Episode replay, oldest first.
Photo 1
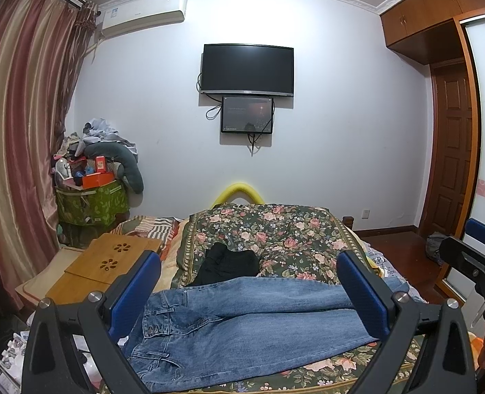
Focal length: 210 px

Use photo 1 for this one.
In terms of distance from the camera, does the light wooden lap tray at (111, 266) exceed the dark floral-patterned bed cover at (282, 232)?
no

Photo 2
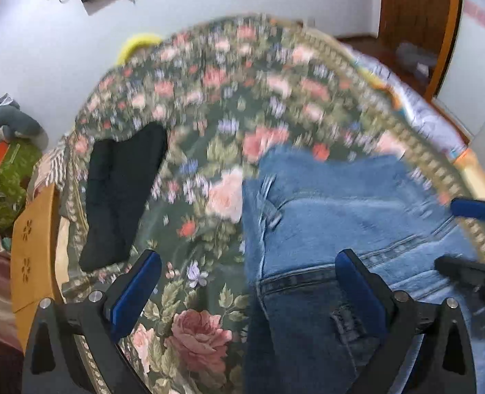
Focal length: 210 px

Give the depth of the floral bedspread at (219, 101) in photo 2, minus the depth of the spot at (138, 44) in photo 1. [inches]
-42.9 in

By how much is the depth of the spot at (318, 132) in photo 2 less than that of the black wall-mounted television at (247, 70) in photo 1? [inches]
45.5 in

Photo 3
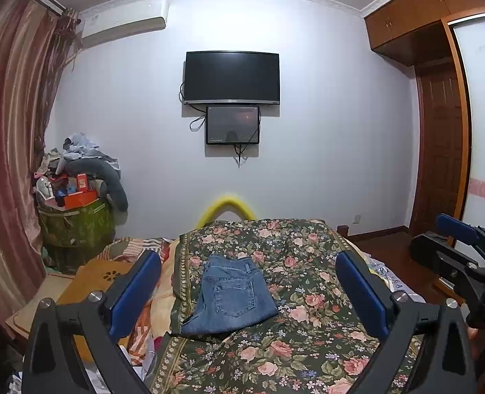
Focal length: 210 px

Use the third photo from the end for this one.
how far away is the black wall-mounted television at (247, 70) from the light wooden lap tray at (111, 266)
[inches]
61.8 in

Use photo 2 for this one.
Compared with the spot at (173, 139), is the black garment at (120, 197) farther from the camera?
yes

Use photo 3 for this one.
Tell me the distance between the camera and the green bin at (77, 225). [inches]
44.1 in

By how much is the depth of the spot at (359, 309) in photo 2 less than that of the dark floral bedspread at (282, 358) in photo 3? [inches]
9.2 in

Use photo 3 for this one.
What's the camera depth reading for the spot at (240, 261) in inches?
28.3 in

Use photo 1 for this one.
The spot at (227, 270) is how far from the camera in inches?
27.5 in

